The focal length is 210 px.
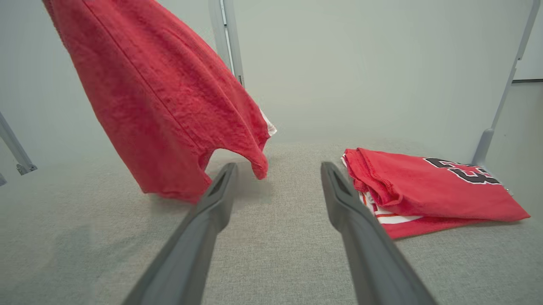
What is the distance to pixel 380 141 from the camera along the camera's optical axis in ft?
1.64

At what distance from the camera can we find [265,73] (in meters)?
0.75

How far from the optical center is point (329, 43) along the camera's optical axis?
0.70m

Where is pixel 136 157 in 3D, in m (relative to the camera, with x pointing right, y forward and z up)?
(-0.176, 0.274, -0.009)

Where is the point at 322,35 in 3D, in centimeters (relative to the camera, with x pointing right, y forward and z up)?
(17.3, 69.1, 38.5)

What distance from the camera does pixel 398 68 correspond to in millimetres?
721

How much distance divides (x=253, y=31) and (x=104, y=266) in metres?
0.72

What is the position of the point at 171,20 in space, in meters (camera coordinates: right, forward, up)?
(-0.102, 0.212, 0.136)

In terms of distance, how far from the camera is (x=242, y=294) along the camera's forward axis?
0.688 feet

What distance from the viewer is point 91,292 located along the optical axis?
22.0cm

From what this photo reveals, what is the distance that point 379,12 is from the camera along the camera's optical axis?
2.142 feet

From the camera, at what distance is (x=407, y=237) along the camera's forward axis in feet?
0.81

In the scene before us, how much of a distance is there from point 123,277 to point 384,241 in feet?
0.95

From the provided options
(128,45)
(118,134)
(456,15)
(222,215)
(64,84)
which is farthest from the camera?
(64,84)

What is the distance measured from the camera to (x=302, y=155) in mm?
448

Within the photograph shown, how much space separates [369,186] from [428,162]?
0.15m

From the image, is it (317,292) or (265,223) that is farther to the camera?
(265,223)

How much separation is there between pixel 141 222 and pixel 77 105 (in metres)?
0.82

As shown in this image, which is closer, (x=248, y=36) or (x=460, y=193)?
(x=460, y=193)

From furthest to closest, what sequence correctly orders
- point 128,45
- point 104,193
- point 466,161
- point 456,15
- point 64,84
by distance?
point 466,161 > point 64,84 > point 456,15 > point 104,193 > point 128,45

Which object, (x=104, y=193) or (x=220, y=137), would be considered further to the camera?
(x=104, y=193)

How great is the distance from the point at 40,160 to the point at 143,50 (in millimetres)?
1193

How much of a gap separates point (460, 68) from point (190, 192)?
94.9cm
